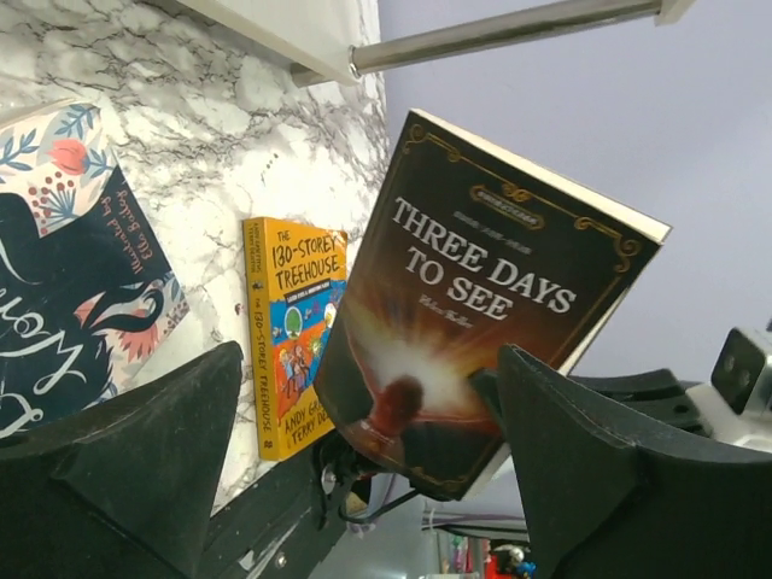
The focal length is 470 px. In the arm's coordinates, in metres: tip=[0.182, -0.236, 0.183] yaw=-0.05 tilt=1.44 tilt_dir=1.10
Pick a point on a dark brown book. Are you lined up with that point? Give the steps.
Dark brown book: at (489, 252)
Going straight down, the gripper lands at: (31, 369)
Gap right in the picture: about 0.098 m
Gap up in the picture: about 0.064 m
Picture right, in the arm's axes = (cos(yaw), sin(yaw)) = (cos(-0.05), sin(-0.05)) = (0.999, -0.050)
Picture up, in the arm's axes = (-sin(yaw), cos(yaw)) = (0.050, 0.999)
Move = gap right * picture right + gap up * picture up = 0.098 * (0.999, -0.050) + 0.064 * (0.050, 0.999) = (0.101, 0.059) m
Target = tip + move = (0.182, -0.236) + (0.101, 0.059) = (0.283, -0.177) m
Distance to move = sqrt(0.101^2 + 0.059^2) = 0.117 m
Lined up (within 0.02 m)? 0.117 >= 0.02, so no
